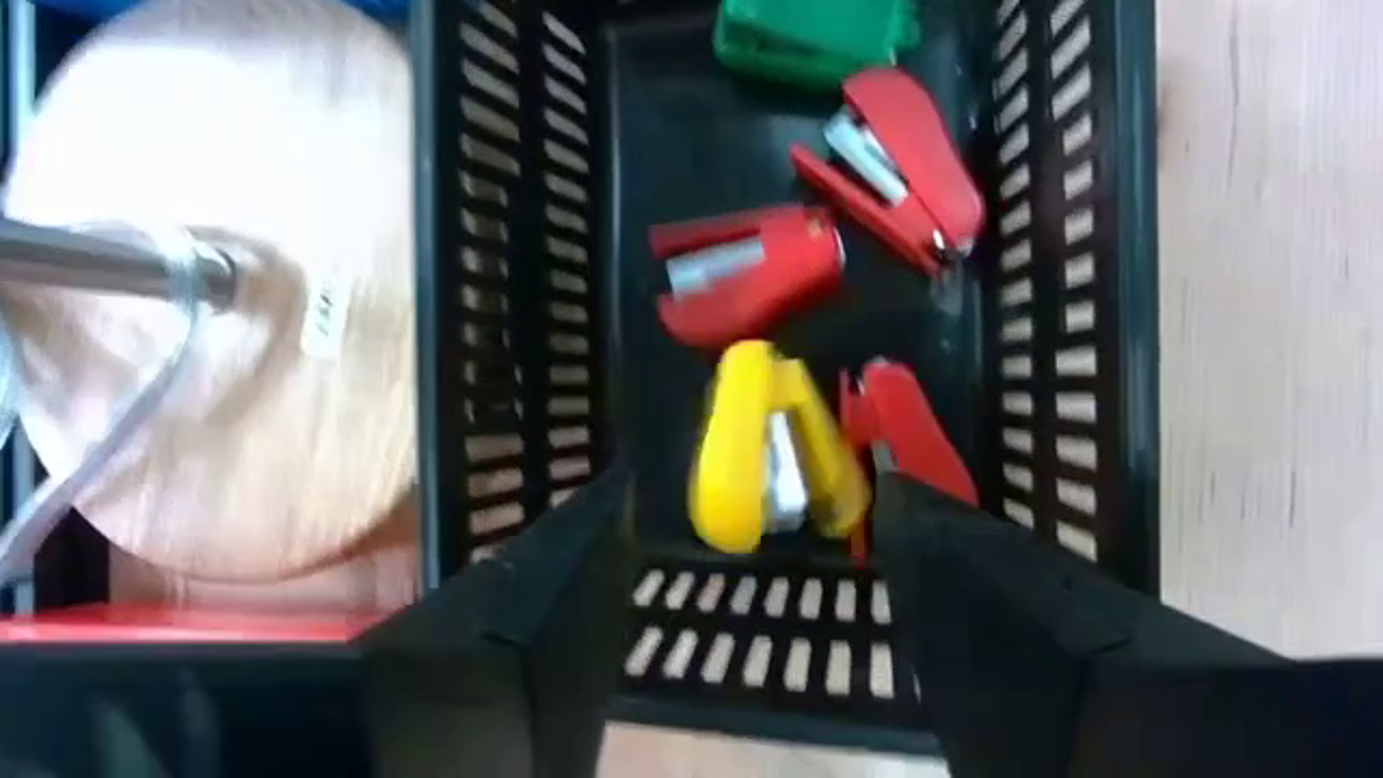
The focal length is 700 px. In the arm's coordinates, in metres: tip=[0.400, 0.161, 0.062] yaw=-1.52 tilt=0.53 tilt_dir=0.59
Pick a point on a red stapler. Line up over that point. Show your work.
Red stapler: at (919, 208)
Spot straight below the gripper: (783, 510)
Offset right in the picture ≈ 0.026 m
Offset up in the picture ≈ 0.057 m
Picture right, in the arm's axes = (cos(yaw), sin(yaw)) = (cos(-1.52), sin(-1.52)) = (0.051, -0.999)
Picture up, in the arm's axes = (-sin(yaw), cos(yaw)) = (0.999, 0.051)
Move = offset right × picture right + offset up × picture up = 0.026 × (0.051, -0.999) + 0.057 × (0.999, 0.051) = (0.058, -0.023) m
New position = tip + move = (0.400, 0.161) + (0.058, -0.023) = (0.458, 0.138) m
Distance to move = √(0.058² + (-0.023)²) = 0.062 m
Already lined up (within 0.02 m)? 0.062 ≥ 0.02, so no
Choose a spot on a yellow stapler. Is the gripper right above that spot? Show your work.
Yellow stapler: at (774, 472)
Spot straight below the gripper: (783, 510)
Offset right in the picture ≈ -0.002 m
Offset up in the picture ≈ 0.007 m
Picture right, in the arm's axes = (cos(yaw), sin(yaw)) = (cos(-1.52), sin(-1.52)) = (0.051, -0.999)
Picture up, in the arm's axes = (-sin(yaw), cos(yaw)) = (0.999, 0.051)
Move = offset right × picture right + offset up × picture up = -0.002 × (0.051, -0.999) + 0.007 × (0.999, 0.051) = (0.007, 0.002) m
New position = tip + move = (0.400, 0.161) + (0.007, 0.002) = (0.407, 0.163) m
Distance to move = √(0.007² + 0.002²) = 0.007 m
Lined up (within 0.02 m)? 0.007 < 0.02, so yes
